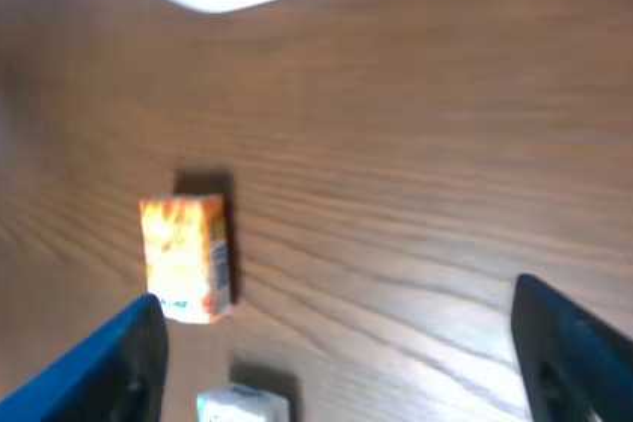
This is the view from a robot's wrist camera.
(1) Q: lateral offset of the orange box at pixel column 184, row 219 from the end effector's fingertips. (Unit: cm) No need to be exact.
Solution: left by 8
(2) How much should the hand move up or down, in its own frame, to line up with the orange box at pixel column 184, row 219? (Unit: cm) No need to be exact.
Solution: down by 8
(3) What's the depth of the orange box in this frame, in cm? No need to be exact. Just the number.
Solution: 28
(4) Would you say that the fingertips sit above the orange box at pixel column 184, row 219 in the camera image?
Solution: no
